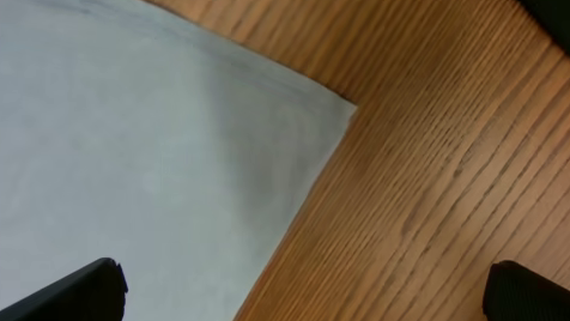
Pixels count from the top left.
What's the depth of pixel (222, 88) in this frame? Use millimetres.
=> 209 millimeters from the camera.
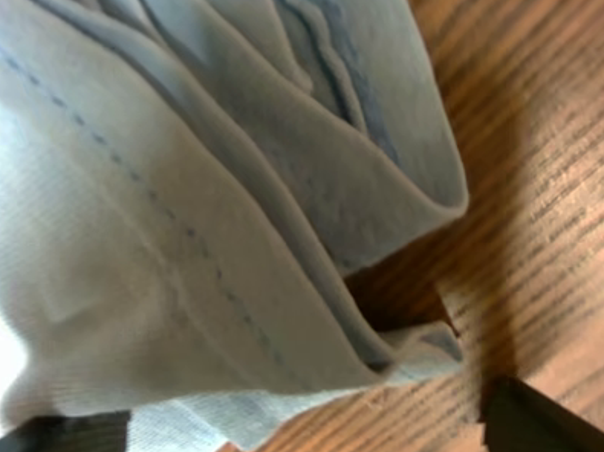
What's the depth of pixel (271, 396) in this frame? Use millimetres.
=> 83 millimeters from the camera.
